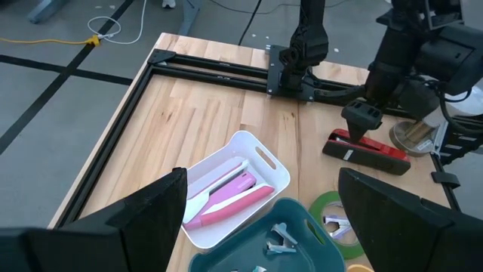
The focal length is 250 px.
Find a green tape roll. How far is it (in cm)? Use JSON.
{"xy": [351, 250], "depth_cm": 42.5}
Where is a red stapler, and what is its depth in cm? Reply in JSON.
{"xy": [371, 154], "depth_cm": 52.5}
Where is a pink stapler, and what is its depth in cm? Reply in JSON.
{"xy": [237, 195], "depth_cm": 44.5}
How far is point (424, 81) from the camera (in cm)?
37.9
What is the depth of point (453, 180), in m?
0.554
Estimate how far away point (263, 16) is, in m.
2.548
